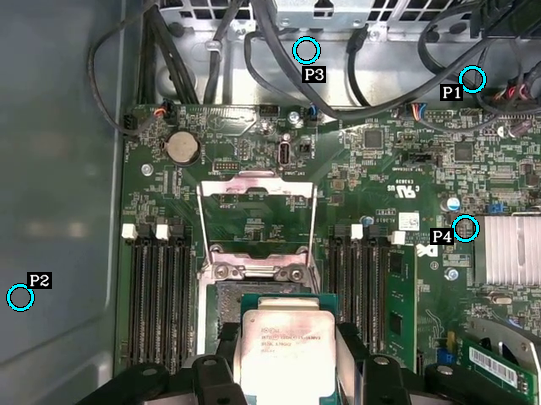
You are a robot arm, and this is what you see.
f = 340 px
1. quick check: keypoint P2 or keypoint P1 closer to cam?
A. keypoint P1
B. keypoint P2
B. keypoint P2
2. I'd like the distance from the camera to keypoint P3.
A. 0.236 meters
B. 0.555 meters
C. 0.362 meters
A. 0.236 meters
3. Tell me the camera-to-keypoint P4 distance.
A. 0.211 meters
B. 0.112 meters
A. 0.211 meters
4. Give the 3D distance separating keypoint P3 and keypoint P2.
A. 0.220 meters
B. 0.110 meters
A. 0.220 meters
